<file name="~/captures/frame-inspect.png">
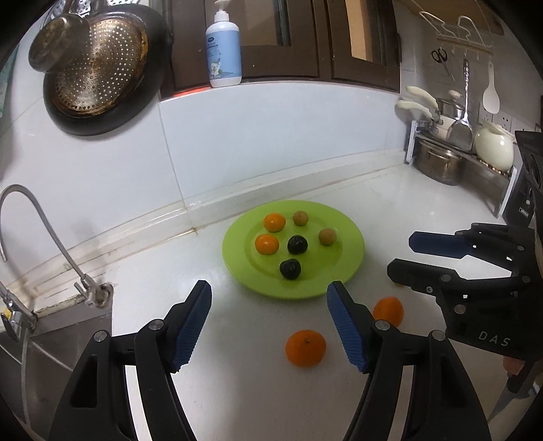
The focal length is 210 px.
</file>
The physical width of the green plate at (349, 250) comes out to 21.7 centimetres.
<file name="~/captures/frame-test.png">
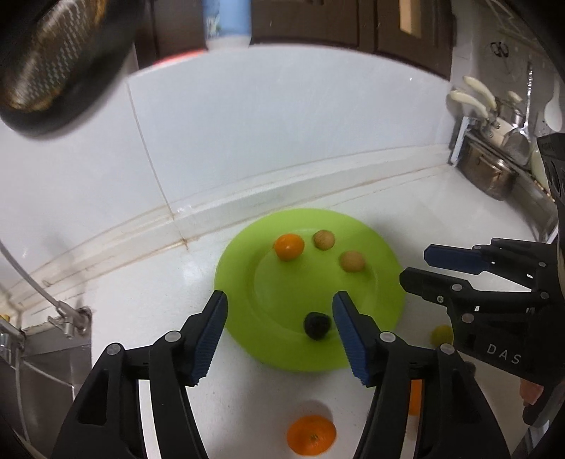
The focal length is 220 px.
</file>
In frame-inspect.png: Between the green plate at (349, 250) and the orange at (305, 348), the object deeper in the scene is the green plate.
